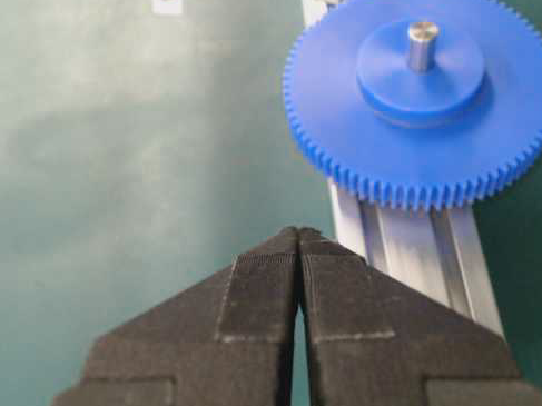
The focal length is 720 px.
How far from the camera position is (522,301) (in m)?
0.314

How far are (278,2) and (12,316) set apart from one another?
0.751 feet

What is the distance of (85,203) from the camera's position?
36.7cm

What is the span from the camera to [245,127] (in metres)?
0.382

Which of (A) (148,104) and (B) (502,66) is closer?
(B) (502,66)

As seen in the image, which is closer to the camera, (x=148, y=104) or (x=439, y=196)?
(x=439, y=196)

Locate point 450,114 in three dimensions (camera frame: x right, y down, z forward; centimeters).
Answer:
(7.2, -3.6, 28.8)

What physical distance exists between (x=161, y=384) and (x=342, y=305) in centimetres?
3.4

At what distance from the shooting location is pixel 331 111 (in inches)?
12.00

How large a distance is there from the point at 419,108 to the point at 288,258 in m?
0.169

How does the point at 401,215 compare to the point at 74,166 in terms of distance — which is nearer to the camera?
the point at 401,215

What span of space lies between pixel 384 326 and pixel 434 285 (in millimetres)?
218

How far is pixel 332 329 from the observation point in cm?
10.0

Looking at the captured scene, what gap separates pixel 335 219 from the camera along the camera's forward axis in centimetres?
33.1

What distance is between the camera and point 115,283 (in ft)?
1.120

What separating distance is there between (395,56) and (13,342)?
8.33 inches

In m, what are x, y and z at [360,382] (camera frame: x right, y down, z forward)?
(0.010, 0.021, 0.084)

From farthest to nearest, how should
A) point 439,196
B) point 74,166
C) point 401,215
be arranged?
point 74,166, point 401,215, point 439,196

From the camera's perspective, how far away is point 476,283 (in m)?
0.307

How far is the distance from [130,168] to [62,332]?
9.2cm

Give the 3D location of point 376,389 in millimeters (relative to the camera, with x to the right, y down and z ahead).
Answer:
(12, 21, 81)

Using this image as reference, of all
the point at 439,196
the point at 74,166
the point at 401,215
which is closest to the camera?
the point at 439,196

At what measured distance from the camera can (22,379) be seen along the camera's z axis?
321 millimetres
